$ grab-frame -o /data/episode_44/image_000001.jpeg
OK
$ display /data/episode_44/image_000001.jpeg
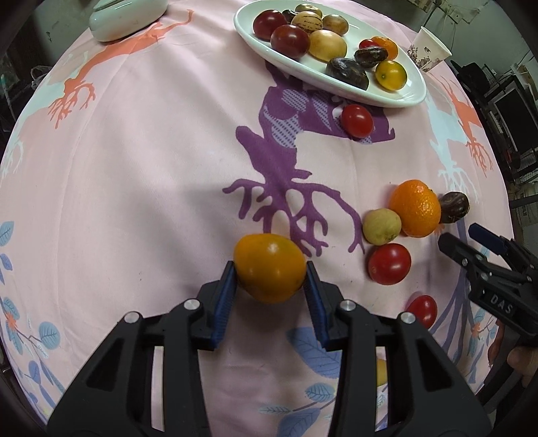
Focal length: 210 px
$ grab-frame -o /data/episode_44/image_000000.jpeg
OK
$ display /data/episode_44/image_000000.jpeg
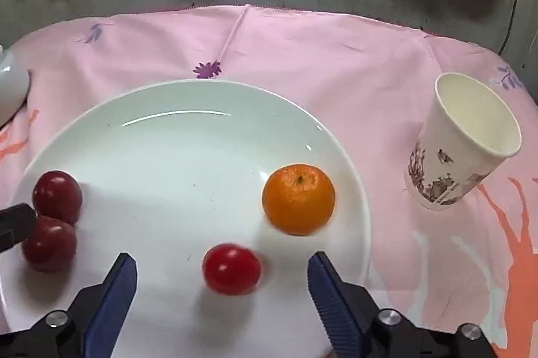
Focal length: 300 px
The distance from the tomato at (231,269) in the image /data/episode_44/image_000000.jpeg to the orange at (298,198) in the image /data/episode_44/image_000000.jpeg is 2.2 in.
